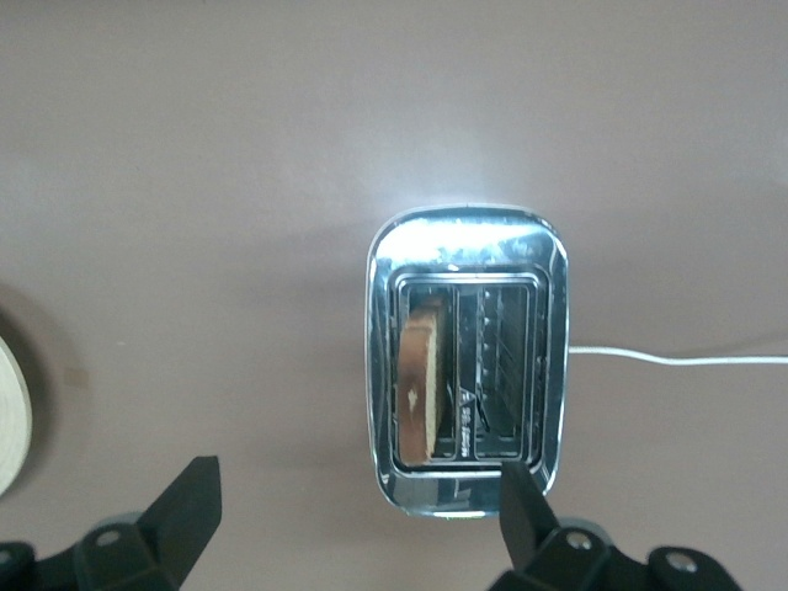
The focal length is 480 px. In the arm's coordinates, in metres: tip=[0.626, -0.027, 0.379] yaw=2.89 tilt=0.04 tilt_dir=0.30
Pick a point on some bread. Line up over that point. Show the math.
Bread: at (422, 339)
Going straight down, the gripper lands at: (390, 339)
Offset right in the picture: about 0.023 m
Offset up in the picture: about 0.009 m
Picture right, in the arm's axes = (cos(yaw), sin(yaw)) = (cos(2.89), sin(2.89)) = (-0.969, 0.249)
Picture up, in the arm's axes = (-sin(yaw), cos(yaw)) = (-0.249, -0.969)
Move = offset right * picture right + offset up * picture up = 0.023 * (-0.969, 0.249) + 0.009 * (-0.249, -0.969) = (-0.025, -0.003) m
New position = tip + move = (0.626, -0.027) + (-0.025, -0.003) = (0.601, -0.030) m
Length of the move = sqrt((-0.025)^2 + (-0.003)^2) = 0.025 m
Lined up to begin with (within 0.02 m)? 0.025 >= 0.02, so no
